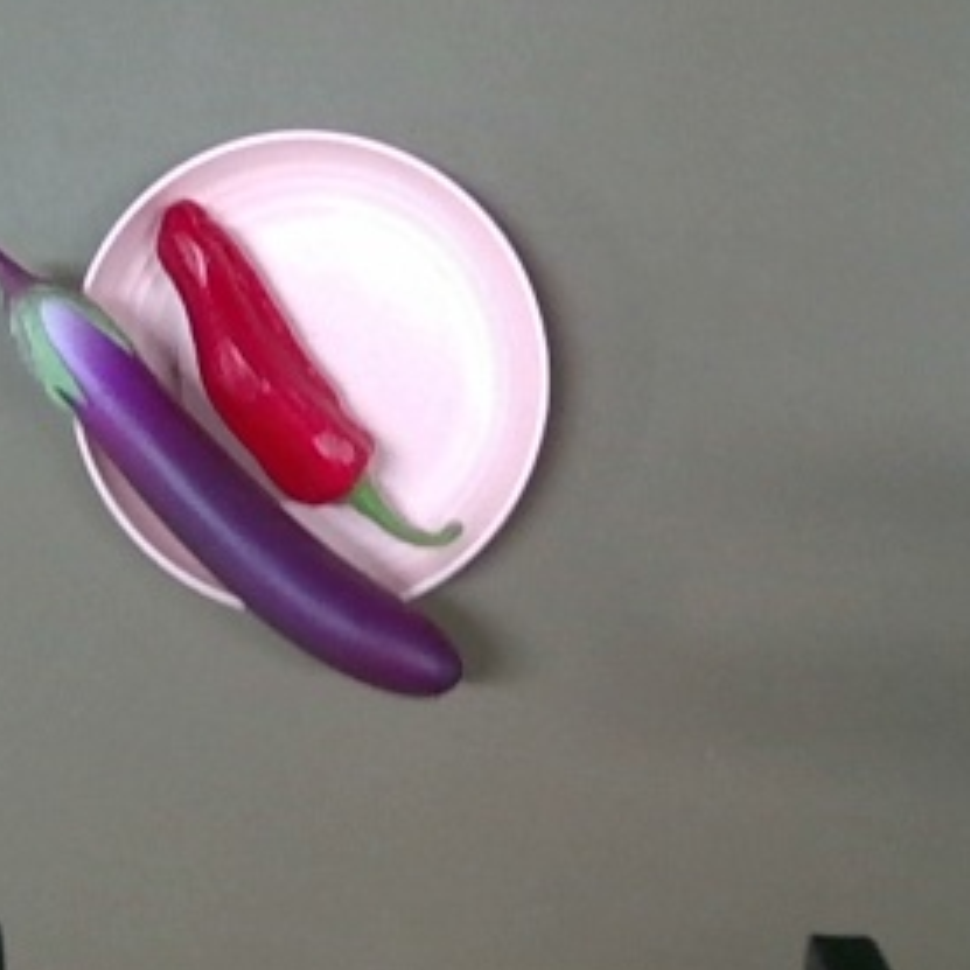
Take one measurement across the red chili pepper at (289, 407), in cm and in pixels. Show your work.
True span ≈ 15.2 cm
Edge pixels: (157, 239), (389, 534)
Span in pixels = √((389 - 157)² + (534 - 239)²) = 375 px
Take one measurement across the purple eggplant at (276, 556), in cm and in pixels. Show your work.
True span ≈ 22.1 cm
Edge pixels: (8, 304), (424, 695)
Span in pixels = √((424 - 8)² + (695 - 304)²) = 571 px
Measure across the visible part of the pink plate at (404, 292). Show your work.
True span ≈ 19.0 cm
Edge pixels: (187, 161), (519, 493)
Span in pixels = √((519 - 187)² + (493 - 161)²) = 470 px
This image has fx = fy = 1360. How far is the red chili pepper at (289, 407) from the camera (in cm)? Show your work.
Depth = focal length · true span / span in pixels = 1360 · 15.2 / 375 = 55.1 cm
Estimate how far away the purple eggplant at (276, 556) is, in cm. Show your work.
Depth = focal length · true span / span in pixels = 1360 · 22.1 / 571 = 52.6 cm
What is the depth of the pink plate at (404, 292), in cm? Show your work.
Depth = focal length · true span / span in pixels = 1360 · 19.0 / 470 = 55.0 cm
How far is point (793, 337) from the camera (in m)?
0.562
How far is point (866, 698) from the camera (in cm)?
58.0
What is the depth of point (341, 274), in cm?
56.8
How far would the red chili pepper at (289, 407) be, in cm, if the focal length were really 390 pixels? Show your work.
Depth = focal length · true span / span in pixels = 390 · 15.2 / 375 = 15.8 cm
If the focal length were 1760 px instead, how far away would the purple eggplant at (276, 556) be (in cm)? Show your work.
Depth = focal length · true span / span in pixels = 1760 · 22.1 / 571 = 68.1 cm
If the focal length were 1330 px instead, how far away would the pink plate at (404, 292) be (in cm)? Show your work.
Depth = focal length · true span / span in pixels = 1330 · 19.0 / 470 = 53.8 cm
